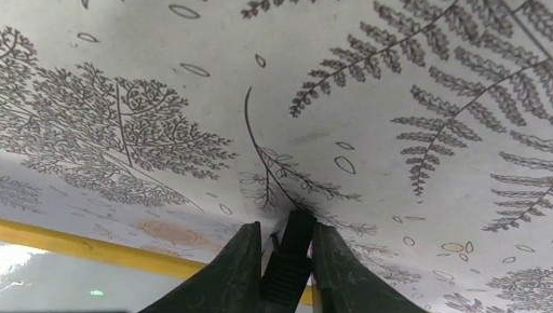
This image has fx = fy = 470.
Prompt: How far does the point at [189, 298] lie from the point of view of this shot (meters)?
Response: 0.083

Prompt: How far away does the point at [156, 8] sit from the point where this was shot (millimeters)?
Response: 81

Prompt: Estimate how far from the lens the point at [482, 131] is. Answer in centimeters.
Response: 9.1

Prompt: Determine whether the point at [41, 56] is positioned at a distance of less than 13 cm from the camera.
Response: yes

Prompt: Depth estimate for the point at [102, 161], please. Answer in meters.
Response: 0.146

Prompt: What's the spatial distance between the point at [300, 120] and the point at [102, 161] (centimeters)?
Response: 7.4

